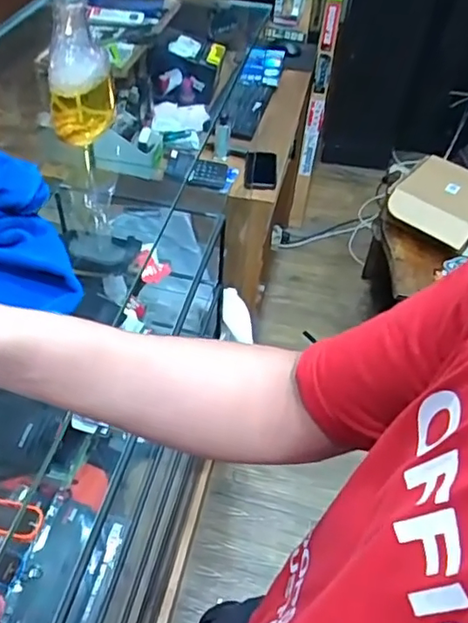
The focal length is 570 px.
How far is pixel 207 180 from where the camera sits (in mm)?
1291

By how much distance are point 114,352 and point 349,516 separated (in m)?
0.185

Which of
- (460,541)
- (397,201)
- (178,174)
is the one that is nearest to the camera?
(460,541)

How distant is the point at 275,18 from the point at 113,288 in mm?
1191

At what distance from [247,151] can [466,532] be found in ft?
4.192

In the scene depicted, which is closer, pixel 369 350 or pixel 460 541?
pixel 460 541

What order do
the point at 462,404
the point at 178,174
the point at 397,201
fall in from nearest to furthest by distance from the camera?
the point at 462,404 → the point at 178,174 → the point at 397,201

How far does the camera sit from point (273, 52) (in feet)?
5.703

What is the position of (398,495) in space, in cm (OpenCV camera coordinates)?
(8.3, 9.3, 29.3)

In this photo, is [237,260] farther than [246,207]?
Yes

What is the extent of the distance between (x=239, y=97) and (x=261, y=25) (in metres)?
0.421

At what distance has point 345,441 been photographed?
413mm

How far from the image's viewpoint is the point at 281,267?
2.240 meters

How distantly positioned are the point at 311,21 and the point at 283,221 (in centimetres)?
73.7

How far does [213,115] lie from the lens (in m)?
1.470

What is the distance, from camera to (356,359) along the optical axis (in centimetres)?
37.1

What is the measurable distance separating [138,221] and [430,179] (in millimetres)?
860

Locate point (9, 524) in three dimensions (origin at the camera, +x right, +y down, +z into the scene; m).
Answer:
(-0.252, 0.238, 0.624)

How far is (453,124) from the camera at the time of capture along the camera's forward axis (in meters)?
2.615

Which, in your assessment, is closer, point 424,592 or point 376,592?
point 424,592

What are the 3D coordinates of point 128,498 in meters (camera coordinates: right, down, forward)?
(-0.192, 0.338, 1.018)

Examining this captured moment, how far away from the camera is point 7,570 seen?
593 millimetres

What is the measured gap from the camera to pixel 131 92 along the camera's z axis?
52.68 inches
